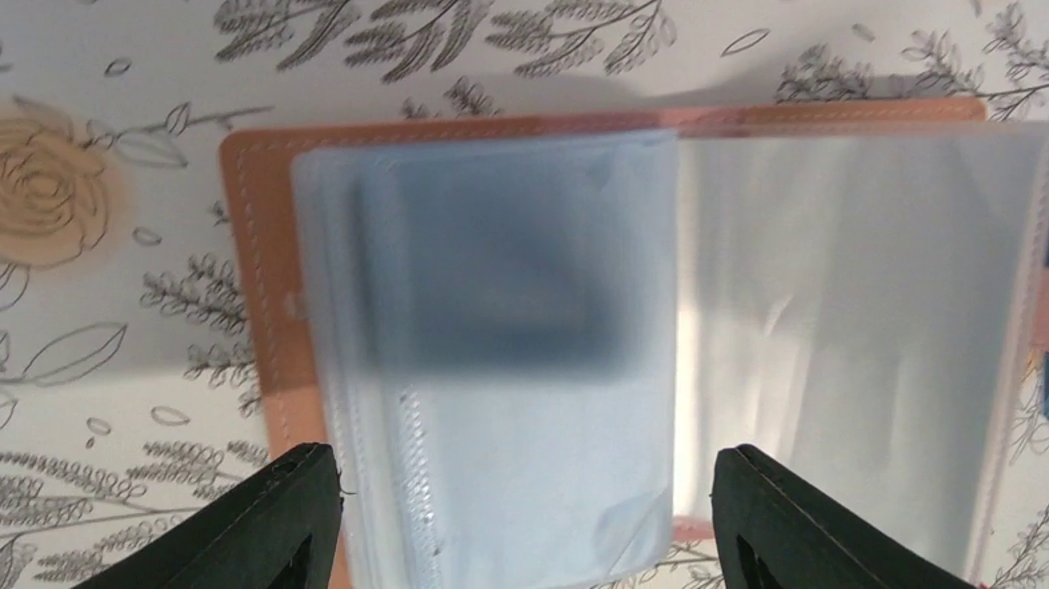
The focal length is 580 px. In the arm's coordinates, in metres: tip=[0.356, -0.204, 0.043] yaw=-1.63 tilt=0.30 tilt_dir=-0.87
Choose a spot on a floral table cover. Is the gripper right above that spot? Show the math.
Floral table cover: pixel (128, 52)
Spot straight below the gripper: (514, 436)
Gap right in the image ≈ -0.063 m
Gap up in the image ≈ 0.070 m
Image right, in the arm's axes = (cos(yaw), sin(yaw)) = (cos(-1.63), sin(-1.63)) = (-0.059, -0.998)
Image up, in the arm's axes = (-sin(yaw), cos(yaw)) = (0.998, -0.059)
Move = gap right * image right + gap up * image up = -0.063 * (-0.059, -0.998) + 0.070 * (0.998, -0.059) = (0.074, 0.059) m
Target = tip + move = (0.356, -0.204) + (0.074, 0.059) = (0.430, -0.145) m
Length of the move = sqrt(0.074^2 + 0.059^2) = 0.095 m
Lined up (within 0.02 m)? 0.095 >= 0.02, so no
